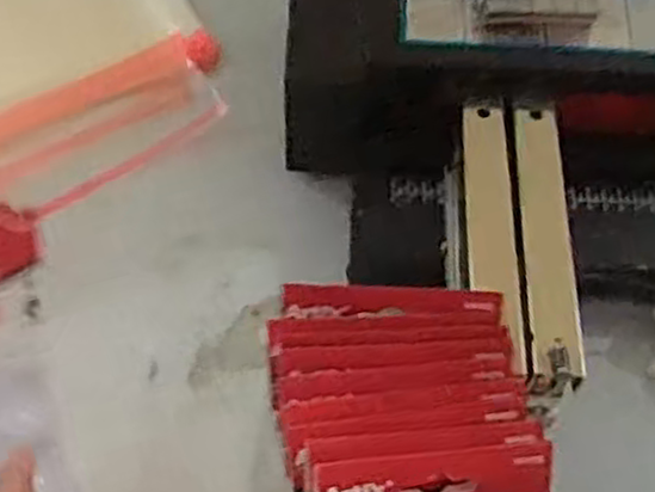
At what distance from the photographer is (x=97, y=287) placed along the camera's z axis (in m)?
0.568

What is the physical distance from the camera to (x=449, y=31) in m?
0.548

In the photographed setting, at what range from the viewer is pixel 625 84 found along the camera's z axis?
1.843ft

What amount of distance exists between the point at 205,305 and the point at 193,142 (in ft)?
0.379

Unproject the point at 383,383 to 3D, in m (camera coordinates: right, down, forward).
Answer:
(0.023, 0.059, 0.369)

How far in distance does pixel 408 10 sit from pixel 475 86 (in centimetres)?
6.2

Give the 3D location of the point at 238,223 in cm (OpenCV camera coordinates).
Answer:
(-6.2, -1.3, 60.1)

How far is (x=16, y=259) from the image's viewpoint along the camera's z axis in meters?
0.403

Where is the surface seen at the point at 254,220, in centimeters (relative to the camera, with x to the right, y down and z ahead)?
(-5.0, -1.6, 60.2)

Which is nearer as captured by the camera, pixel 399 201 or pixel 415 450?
pixel 415 450

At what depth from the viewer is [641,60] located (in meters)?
0.554

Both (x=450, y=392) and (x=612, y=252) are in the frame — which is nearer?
(x=450, y=392)

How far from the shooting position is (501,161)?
1.677 feet

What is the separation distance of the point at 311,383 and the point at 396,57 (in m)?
0.259

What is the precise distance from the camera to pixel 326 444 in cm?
35.8

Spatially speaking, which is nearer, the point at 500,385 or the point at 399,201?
the point at 500,385

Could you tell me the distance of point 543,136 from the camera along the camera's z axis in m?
0.523

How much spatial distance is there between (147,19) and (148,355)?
28.5 cm

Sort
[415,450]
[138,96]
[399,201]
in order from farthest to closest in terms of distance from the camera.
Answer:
[138,96] → [399,201] → [415,450]

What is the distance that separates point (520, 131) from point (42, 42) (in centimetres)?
38.8

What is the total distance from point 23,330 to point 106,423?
135mm

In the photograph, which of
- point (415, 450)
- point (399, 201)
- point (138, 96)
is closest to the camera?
point (415, 450)

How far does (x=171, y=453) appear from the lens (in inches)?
20.72
